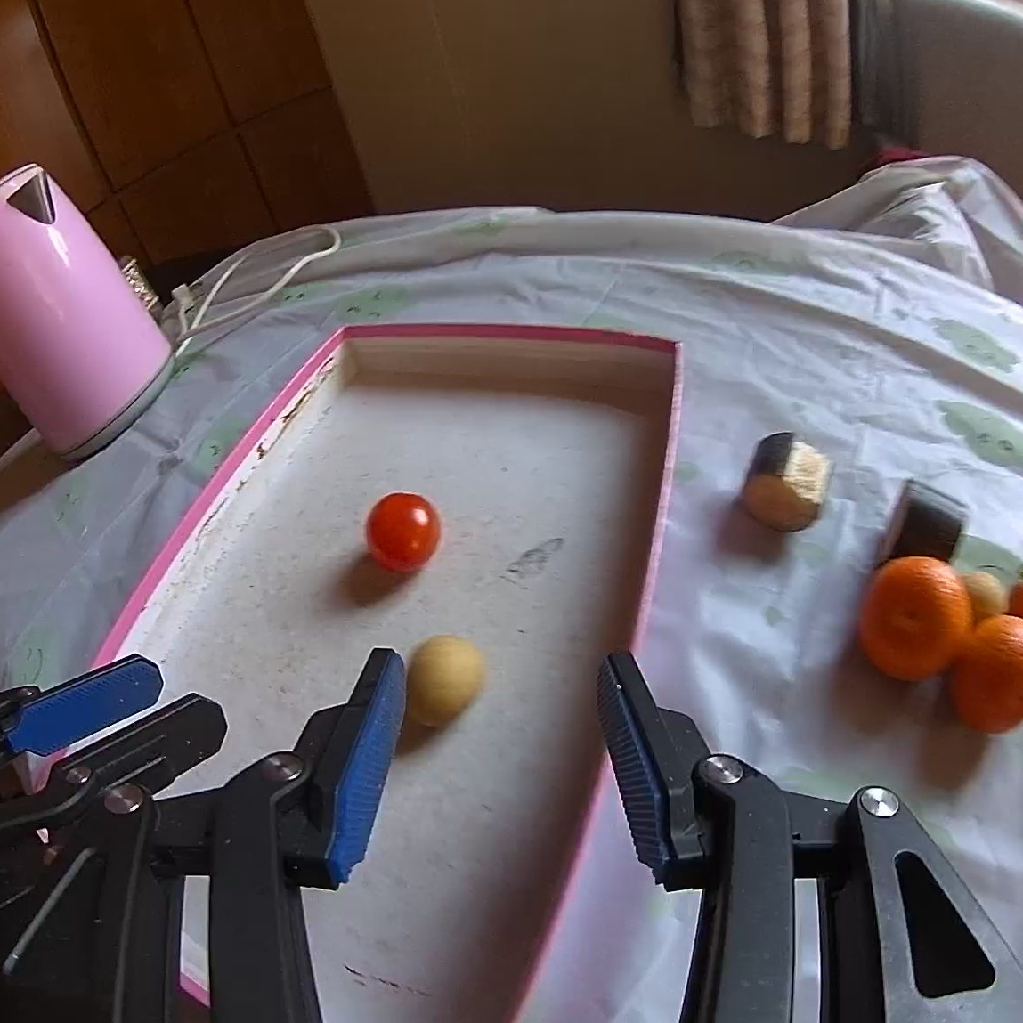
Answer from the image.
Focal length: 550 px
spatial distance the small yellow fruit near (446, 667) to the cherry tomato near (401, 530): 5.7 cm
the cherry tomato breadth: 2.8 cm
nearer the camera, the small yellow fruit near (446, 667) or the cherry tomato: the small yellow fruit
